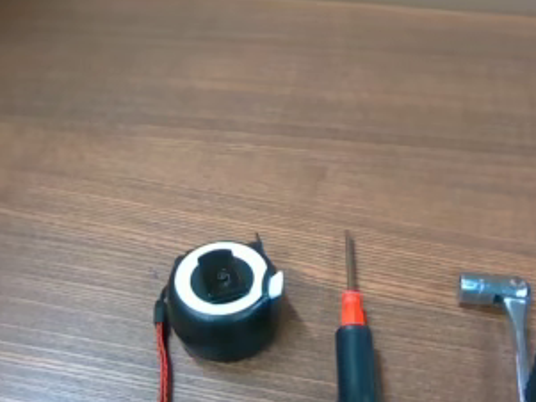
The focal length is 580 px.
Does the round black tape reel measure less than 2.5 centimetres from side to side?
nope
How far into the scene is the round black tape reel, counting from the camera? Give it in cm.
roughly 27.2 centimetres
